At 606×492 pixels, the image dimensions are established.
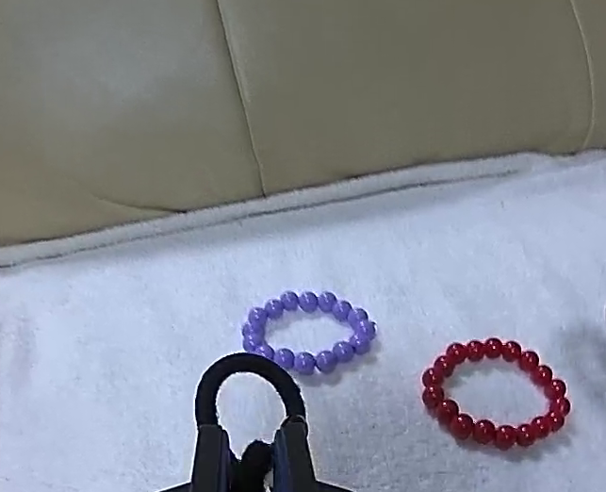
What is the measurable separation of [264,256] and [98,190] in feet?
0.39

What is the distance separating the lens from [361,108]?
364 mm

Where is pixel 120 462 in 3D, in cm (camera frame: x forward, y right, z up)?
(21.3, -7.3, -8.7)

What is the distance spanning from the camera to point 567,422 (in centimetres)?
21.9

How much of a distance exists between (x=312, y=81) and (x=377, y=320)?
0.16 metres

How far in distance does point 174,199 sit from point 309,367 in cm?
16.1

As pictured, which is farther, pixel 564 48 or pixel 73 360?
pixel 564 48

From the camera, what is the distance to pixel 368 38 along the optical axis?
35.9cm

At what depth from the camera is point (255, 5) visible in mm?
346

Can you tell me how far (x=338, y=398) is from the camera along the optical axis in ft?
0.77

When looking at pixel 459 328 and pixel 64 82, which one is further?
pixel 64 82

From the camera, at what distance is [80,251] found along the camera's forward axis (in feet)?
1.14

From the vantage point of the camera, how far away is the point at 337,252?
322 millimetres

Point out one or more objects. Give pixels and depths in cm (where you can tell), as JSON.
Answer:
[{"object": "white towel", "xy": [432, 250], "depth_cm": 31.8}, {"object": "thin black hair tie", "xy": [248, 391]}]

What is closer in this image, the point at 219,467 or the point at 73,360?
the point at 219,467

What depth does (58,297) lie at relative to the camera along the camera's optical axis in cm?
30.6

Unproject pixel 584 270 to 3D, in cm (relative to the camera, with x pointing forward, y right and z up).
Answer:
(29.7, 15.8, -1.1)

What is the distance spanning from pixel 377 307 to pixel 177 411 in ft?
0.36
